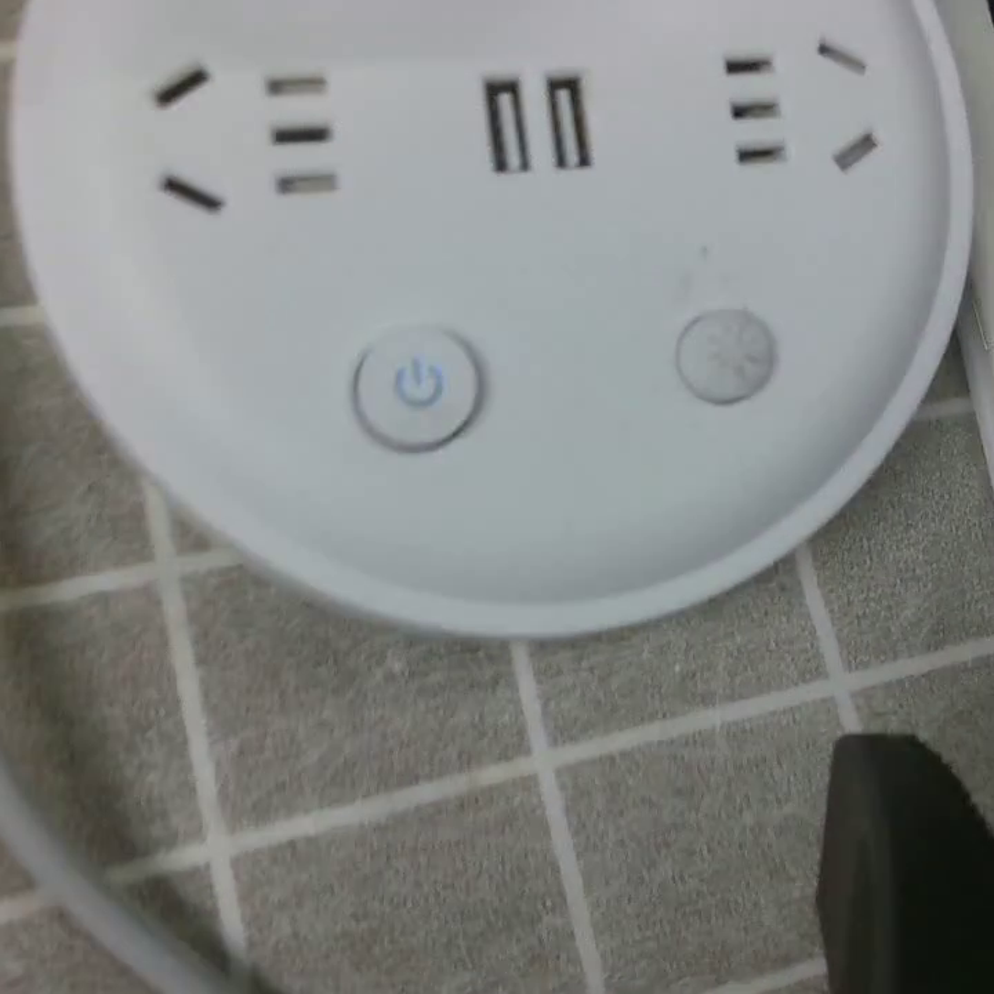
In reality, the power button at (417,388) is 0.7 inches wide.
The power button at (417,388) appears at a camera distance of 6.3 inches.
